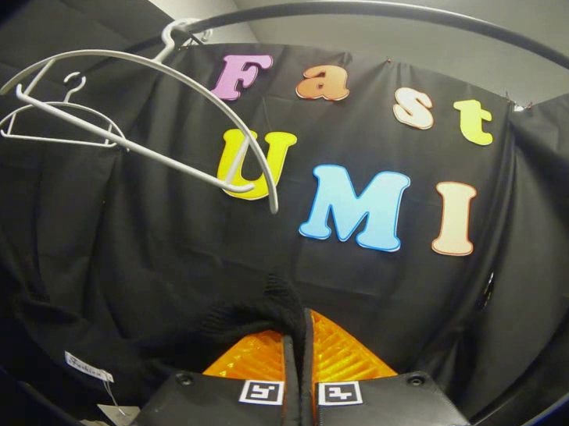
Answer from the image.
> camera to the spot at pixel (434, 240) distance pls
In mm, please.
740
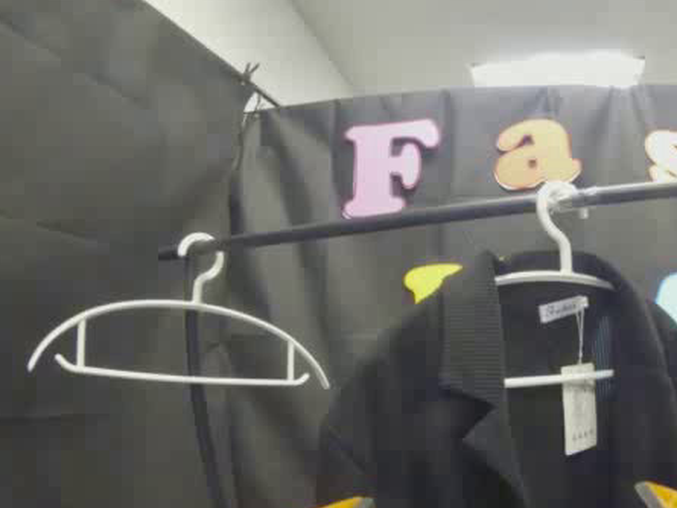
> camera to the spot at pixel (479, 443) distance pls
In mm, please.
285
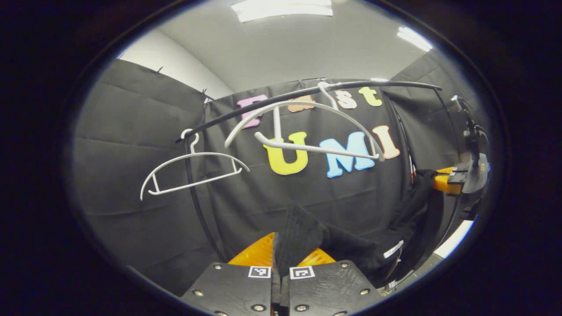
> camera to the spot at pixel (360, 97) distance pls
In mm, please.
806
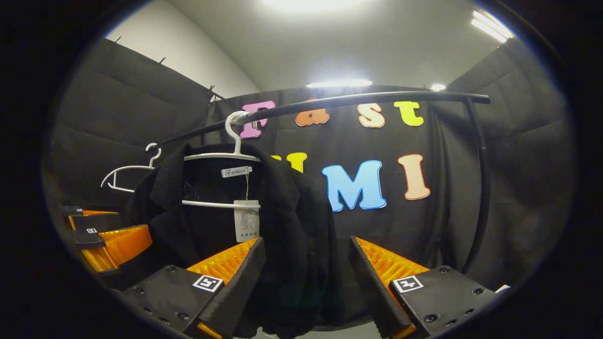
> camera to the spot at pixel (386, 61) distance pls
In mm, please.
1918
